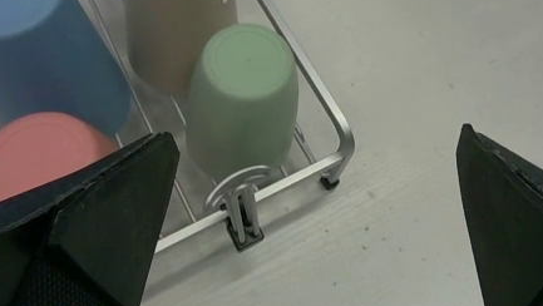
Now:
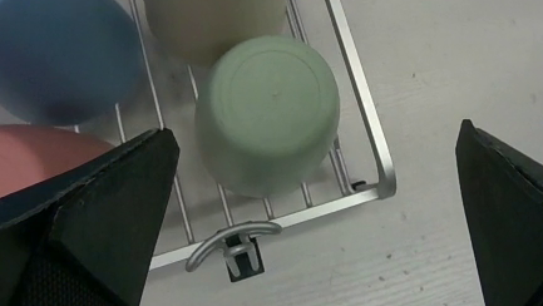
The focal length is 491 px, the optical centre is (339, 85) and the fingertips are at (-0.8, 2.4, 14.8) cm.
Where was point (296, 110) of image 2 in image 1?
[266, 68]
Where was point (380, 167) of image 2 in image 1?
[338, 125]
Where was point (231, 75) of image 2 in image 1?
[215, 51]
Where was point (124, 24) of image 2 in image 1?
[118, 63]
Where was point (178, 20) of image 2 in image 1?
[163, 43]
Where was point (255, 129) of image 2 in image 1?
[239, 83]
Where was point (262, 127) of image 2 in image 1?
[244, 81]
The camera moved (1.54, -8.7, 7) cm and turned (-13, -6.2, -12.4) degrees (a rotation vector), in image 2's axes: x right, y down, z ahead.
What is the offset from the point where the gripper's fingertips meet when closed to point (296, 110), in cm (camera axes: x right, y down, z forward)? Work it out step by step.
Same point in image 1: (266, 68)
Lens distortion: small
Without the rotation = (266, 68) rotated by (13, 6.2, 12.4) degrees = (336, -55)
Shift in y = -55 - 110 = -165 px
Pixels from centre = -55 - 85 = -140 px
Depth = (focal length × move down - pixels from centre × move ahead) / shift = (491 × (-8.7) - (-140) × 7) / (-165) = (-4271.7 - (-980)) / (-165) = -3291.7 / (-165) = 19.9 cm
Right of the camera = (x - centre x) × depth / focal length = (296 - 339) × 19.9 / 491 = -1.7 cm
Down from the camera = (y - centre y) × depth / focal length = (110 - 85) × 19.9 / 491 = 1.0 cm
Offset = (right, down, depth) - fingertips = (-1.7, 1.0, 19.9) - (-0.8, 2.4, 14.8) = (-0.9, -1.4, 5.1) cm
Between the fingers? no
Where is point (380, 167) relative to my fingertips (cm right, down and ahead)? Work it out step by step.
Same point in image 1: (338, 125)
Lens distortion: small
Without the rotation = (338, 125) rotated by (13, 6.2, 12.4) degrees = (395, 18)
Shift in y = 18 - 167 = -149 px
Pixels from centre = 18 - 85 = -67 px
Depth = (focal length × move down - pixels from centre × move ahead) / shift = (491 × (-8.7) - (-67) × 7) / (-149) = (-4271.7 - (-469)) / (-149) = -3802.7 / (-149) = 25.5 cm
Right of the camera = (x - centre x) × depth / focal length = (380 - 339) × 25.5 / 491 = 2.1 cm
Down from the camera = (y - centre y) × depth / focal length = (167 - 85) × 25.5 / 491 = 4.3 cm
Offset = (right, down, depth) - fingertips = (2.1, 4.3, 25.5) - (-0.8, 2.4, 14.8) = (2.9, 1.9, 10.7) cm
Between the fingers? no
